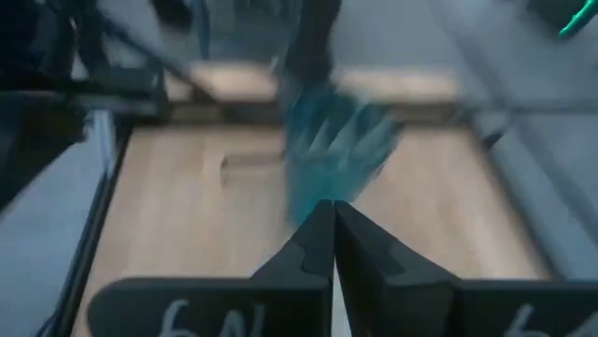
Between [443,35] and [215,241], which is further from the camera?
[443,35]

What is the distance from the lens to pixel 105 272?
1.393 feet

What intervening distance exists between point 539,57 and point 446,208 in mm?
2376

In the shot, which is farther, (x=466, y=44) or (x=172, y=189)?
(x=466, y=44)

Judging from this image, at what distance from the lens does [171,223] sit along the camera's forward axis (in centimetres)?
47.2

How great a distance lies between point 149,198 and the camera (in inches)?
19.32

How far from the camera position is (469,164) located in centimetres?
59.9

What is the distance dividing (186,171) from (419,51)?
2.097 m

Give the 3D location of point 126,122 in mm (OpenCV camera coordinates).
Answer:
(-321, -89, 568)

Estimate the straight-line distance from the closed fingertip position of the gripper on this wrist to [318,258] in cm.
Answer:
4.4

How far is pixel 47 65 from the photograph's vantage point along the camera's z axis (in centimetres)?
17.0

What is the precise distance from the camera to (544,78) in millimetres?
2041

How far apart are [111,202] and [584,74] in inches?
114.43

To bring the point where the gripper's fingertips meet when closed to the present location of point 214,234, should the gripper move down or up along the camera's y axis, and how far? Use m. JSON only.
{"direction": "down", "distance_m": 0.082}

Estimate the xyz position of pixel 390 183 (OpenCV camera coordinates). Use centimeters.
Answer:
(17.1, 2.5, 55.8)

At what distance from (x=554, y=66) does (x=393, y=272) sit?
2.839 metres

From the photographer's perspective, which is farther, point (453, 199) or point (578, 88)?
point (578, 88)

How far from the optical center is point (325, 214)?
92mm

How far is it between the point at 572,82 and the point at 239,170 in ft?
8.368

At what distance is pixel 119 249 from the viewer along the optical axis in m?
0.444

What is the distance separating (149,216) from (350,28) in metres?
2.155

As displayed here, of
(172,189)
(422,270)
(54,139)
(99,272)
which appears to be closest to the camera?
(422,270)

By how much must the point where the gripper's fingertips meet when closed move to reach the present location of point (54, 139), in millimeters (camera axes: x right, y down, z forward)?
(-158, -37, 73)

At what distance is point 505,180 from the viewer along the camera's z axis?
1.920 feet

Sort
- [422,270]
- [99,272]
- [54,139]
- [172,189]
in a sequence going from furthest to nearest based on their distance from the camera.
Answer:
1. [172,189]
2. [99,272]
3. [54,139]
4. [422,270]

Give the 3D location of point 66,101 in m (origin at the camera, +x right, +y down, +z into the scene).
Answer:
(-0.139, -0.041, 0.181)

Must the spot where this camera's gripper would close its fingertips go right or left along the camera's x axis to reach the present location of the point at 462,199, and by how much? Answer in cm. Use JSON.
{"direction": "right", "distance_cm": 29.2}
